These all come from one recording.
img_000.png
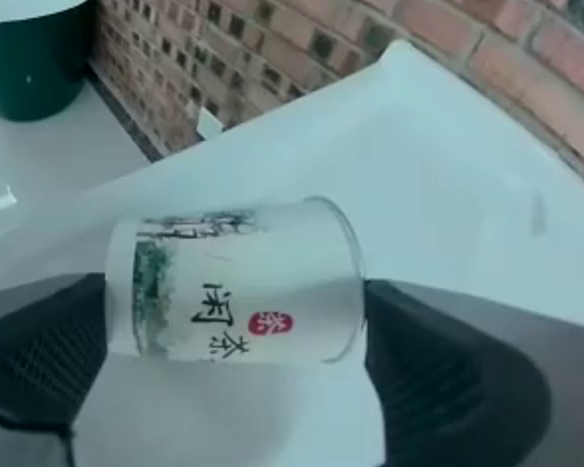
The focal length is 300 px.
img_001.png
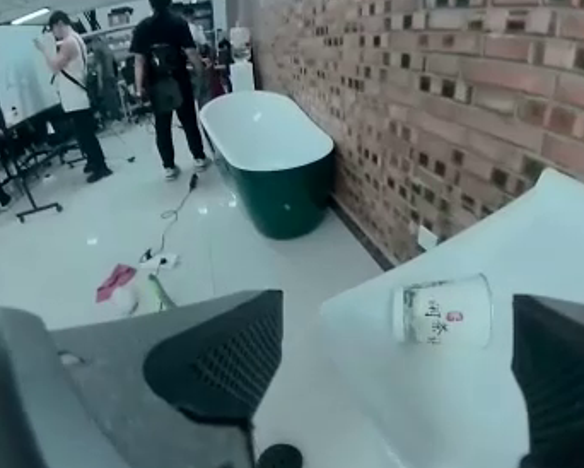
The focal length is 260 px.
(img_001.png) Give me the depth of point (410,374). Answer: 8.6in
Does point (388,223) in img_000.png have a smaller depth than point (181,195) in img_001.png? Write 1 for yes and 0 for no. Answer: 1
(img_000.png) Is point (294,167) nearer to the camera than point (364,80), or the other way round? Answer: point (294,167)
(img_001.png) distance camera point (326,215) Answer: 66.2in
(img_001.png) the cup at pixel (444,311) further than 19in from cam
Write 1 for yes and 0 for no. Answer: 0
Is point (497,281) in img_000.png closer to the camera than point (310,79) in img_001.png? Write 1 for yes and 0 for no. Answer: 1
